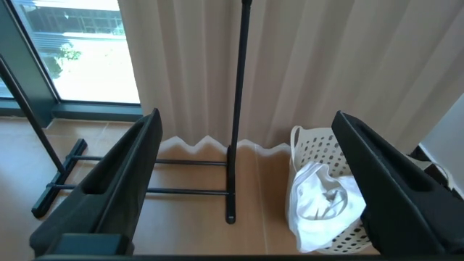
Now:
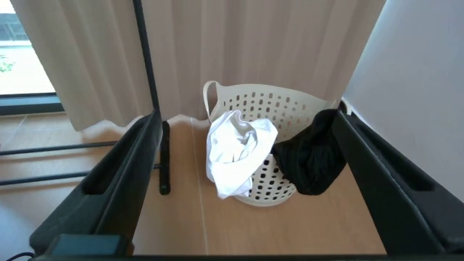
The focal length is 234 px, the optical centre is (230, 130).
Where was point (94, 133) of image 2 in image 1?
[166, 149]
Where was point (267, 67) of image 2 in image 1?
[342, 109]
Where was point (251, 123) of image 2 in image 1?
[339, 181]
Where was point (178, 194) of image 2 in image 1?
[243, 225]
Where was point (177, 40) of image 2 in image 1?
[261, 76]
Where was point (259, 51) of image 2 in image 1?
[338, 94]
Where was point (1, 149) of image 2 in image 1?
[88, 154]
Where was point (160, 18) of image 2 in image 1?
[250, 56]
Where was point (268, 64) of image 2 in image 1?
[343, 107]
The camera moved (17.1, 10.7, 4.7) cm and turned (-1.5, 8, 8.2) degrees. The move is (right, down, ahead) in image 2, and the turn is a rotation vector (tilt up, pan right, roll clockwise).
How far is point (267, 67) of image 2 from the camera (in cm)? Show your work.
Match in image 1: (342, 109)
Lens distortion: small
Without the rotation = (342, 109) rotated by (1.5, -8, -8.2) degrees = (300, 91)
Disparity in x = 300 - 267 = 33 px
Pixels from centre = 300 - 230 = 70 px
Depth = (focal length × move right - pixels from centre × move ahead) / disparity = (234 × 17.1 - 70 × 4.7) / 33 = (4001.4 - 329) / 33 = 3672.4 / 33 = 111.3 cm
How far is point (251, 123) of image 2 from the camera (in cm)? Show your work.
Match in image 1: (339, 181)
Lens distortion: small
Without the rotation = (339, 181) rotated by (1.5, -8, -8.2) degrees = (306, 159)
Disparity in x = 306 - 251 = 55 px
Pixels from centre = 306 - 230 = 76 px
Depth = (focal length × move right - pixels from centre × move ahead) / disparity = (234 × 17.1 - 76 × 4.7) / 55 = (4001.4 - 357.2) / 55 = 3644.2 / 55 = 66.3 cm
